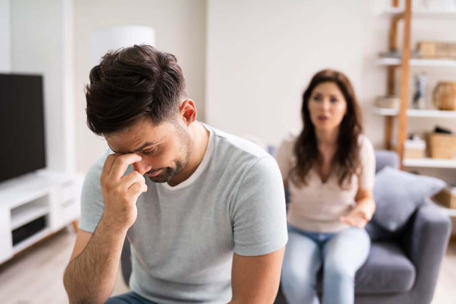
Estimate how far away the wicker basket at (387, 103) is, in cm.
297.2
